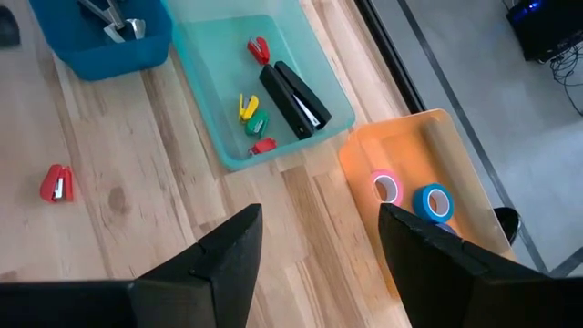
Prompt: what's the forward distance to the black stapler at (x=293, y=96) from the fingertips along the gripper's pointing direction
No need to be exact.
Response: 34 centimeters from the fingertips.

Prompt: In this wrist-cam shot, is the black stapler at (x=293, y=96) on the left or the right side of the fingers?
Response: I'd say left.

